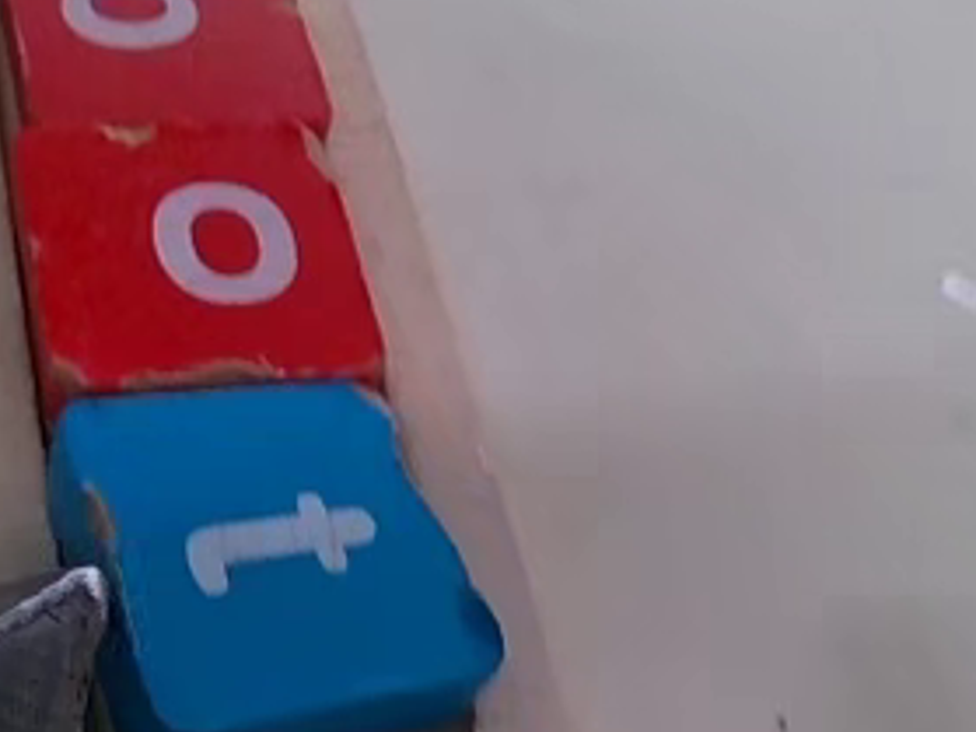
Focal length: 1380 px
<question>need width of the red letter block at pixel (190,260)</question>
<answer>Approximately 3.0 cm.</answer>
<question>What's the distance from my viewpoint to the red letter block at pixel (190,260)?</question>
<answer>12.3 cm.</answer>
